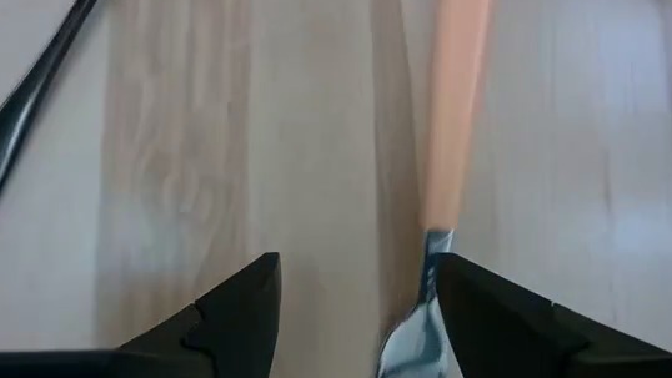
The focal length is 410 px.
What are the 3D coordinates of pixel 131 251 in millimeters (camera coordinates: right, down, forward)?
(-64, 19, 123)

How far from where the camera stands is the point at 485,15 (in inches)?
5.89

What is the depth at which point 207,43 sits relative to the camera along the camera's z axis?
0.451ft

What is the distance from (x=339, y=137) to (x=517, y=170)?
0.066 m

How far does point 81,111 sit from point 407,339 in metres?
0.128

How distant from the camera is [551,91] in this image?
0.513 feet

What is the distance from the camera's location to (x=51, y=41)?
127 millimetres

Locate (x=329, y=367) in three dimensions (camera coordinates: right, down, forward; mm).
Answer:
(-2, 57, 127)

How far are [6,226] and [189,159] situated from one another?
58 mm

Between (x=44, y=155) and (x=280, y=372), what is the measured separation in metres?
0.101

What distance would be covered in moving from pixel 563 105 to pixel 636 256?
0.062 m

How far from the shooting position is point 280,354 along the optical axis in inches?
4.94

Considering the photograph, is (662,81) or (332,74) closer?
(332,74)

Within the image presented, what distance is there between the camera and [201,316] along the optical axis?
0.068m

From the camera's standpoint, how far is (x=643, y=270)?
0.151 meters

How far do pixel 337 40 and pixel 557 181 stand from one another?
9.5 centimetres

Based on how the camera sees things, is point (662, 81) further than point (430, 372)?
Yes

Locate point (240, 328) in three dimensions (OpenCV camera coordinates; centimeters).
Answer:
(-1.6, 2.4, 6.8)

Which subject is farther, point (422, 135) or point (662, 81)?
point (662, 81)

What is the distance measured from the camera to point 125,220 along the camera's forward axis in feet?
0.407

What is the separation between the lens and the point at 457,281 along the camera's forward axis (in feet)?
0.298
